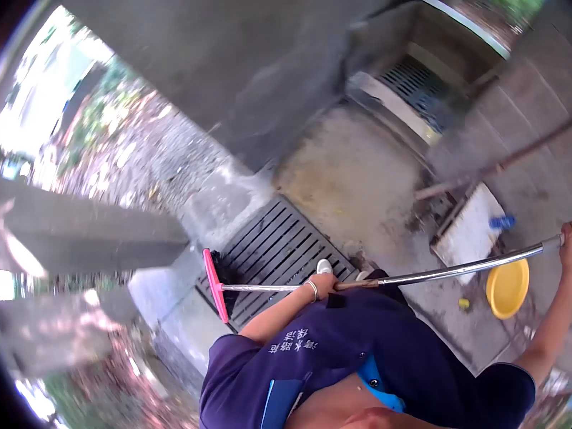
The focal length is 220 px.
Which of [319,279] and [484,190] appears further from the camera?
[484,190]

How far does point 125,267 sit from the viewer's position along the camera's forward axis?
1369 millimetres

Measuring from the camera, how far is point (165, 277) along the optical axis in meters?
1.51

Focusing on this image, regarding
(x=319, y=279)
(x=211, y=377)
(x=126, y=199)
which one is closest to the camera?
(x=211, y=377)

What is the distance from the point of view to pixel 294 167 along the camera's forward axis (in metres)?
1.45

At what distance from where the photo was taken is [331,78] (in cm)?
116.3

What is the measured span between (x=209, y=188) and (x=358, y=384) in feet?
5.21

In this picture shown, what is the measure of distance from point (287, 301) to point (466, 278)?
0.90 meters

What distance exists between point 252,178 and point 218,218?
371mm

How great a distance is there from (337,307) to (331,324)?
0.261 ft

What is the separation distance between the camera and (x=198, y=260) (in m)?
1.50

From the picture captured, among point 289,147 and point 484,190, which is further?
point 289,147

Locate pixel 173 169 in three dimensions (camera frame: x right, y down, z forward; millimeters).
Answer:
(-1042, -408, 1825)

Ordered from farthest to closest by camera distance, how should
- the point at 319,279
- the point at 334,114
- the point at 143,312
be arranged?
the point at 143,312 → the point at 334,114 → the point at 319,279

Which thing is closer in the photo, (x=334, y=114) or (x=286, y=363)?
(x=286, y=363)

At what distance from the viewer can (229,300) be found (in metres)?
1.04

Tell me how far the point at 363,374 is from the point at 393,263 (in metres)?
1.25

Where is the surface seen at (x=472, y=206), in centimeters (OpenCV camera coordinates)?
(90.2, -4.1, 79.2)

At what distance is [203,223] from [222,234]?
0.605 ft

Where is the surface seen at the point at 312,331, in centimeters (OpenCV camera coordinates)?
(3.4, 16.6, 27.9)

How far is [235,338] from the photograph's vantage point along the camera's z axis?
376 mm

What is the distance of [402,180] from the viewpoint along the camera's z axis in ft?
4.27

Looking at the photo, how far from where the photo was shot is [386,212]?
1305 millimetres
